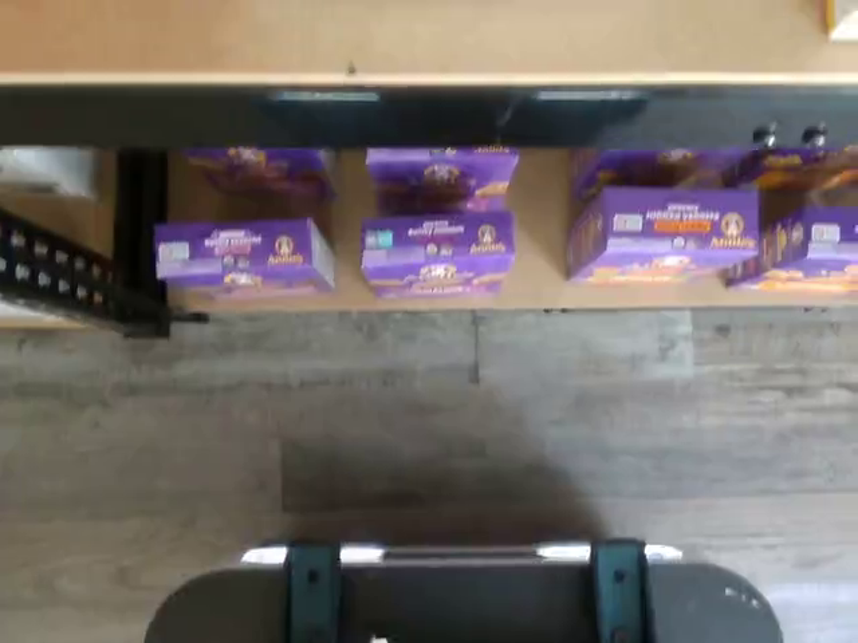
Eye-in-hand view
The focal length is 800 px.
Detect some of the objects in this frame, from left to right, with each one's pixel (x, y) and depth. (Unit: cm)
- purple snack box: [258, 259], 73.0 cm
- purple snack box: [295, 172], 82.6 cm
- purple snack box: [408, 181], 79.9 cm
- purple snack box: [439, 255], 73.1 cm
- purple snack box: [625, 235], 73.1 cm
- purple snack box: [679, 168], 83.2 cm
- purple snack box: [814, 248], 74.1 cm

